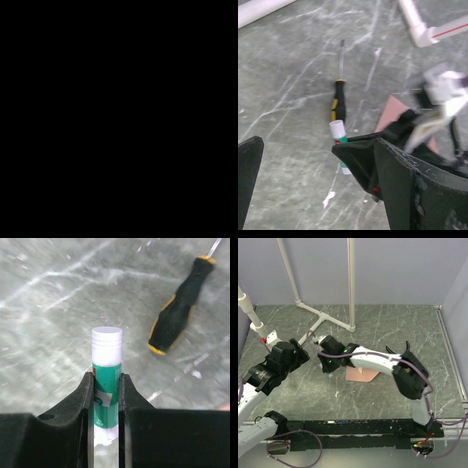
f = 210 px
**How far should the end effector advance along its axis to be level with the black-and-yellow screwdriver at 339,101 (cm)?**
The black-and-yellow screwdriver at 339,101 is 16.7cm ahead.

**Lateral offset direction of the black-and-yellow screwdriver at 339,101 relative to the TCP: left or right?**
Right, as far as I can tell.

